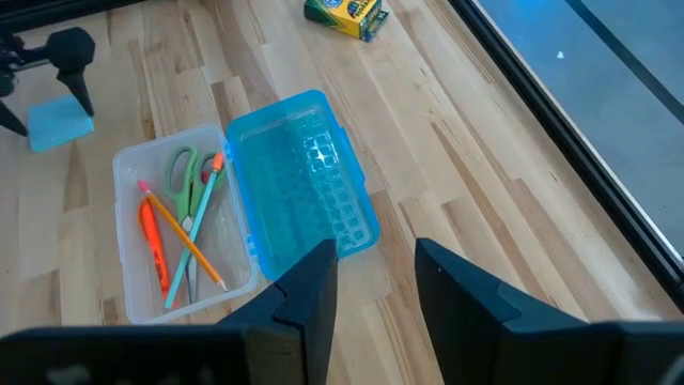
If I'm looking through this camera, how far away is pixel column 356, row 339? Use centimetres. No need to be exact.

37

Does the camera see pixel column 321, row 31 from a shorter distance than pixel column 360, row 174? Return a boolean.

false

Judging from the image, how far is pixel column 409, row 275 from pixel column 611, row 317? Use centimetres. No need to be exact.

22

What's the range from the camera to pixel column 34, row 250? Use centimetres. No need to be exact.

41

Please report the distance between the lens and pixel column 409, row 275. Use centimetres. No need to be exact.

39

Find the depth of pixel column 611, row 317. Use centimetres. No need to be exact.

37

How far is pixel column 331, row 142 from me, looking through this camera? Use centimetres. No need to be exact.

46

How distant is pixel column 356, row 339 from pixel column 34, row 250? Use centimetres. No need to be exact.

39

